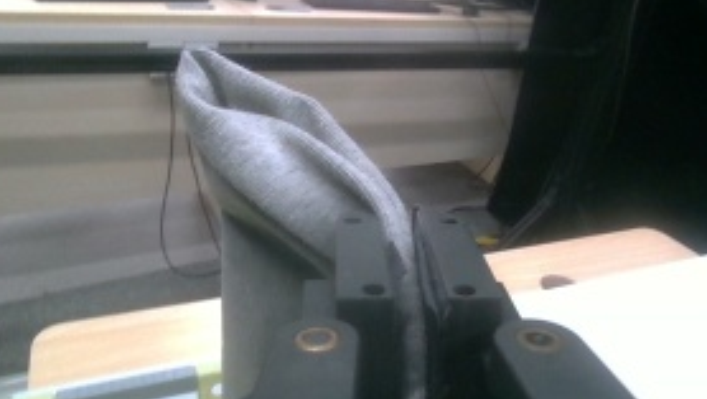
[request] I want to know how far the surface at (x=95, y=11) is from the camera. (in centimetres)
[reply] Approx. 123.0 centimetres.
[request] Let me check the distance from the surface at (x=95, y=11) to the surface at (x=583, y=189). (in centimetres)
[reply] Approx. 138.2 centimetres.
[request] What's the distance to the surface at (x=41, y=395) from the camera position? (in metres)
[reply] Approx. 0.306 metres.
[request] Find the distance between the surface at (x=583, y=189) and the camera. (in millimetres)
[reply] Approx. 1648 millimetres.
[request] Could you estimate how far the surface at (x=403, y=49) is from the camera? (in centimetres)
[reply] Approx. 147.8 centimetres.
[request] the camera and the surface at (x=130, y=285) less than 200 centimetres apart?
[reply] Yep.
